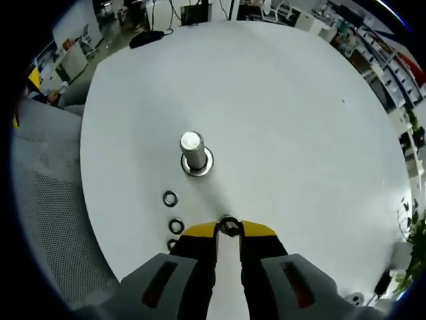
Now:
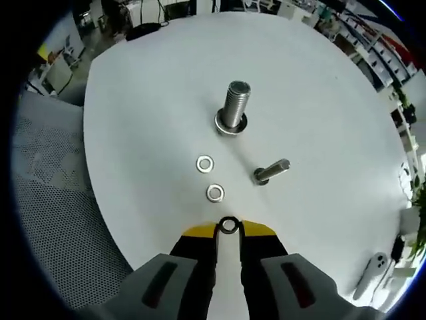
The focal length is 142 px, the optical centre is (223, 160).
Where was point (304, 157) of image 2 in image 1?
[278, 202]
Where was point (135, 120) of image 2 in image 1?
[119, 144]
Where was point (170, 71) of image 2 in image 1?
[157, 92]
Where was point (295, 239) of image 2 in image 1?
hidden
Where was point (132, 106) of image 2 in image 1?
[119, 128]
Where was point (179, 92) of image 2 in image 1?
[160, 119]
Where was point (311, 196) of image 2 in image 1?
hidden
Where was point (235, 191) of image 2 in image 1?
hidden
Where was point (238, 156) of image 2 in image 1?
[203, 196]
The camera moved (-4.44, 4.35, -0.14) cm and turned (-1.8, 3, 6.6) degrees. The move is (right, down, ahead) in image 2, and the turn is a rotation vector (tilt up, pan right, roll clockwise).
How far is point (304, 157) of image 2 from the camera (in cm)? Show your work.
Match in image 1: (278, 202)
Lens distortion: too large to triangulate
Estimated depth ≈ 16.9 cm
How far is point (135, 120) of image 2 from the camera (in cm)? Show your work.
Match in image 1: (119, 144)
Lens distortion: too large to triangulate
Estimated depth ≈ 16.0 cm
